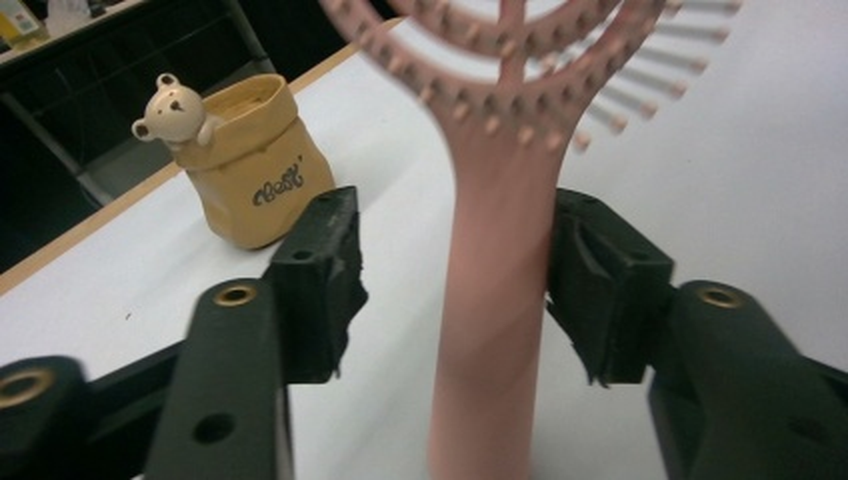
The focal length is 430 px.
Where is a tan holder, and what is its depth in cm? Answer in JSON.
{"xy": [257, 173], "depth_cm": 24.1}
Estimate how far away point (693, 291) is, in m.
0.074
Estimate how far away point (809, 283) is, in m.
0.159
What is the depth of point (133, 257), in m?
0.312
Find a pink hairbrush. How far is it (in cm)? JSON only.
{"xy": [507, 119], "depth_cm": 8.2}
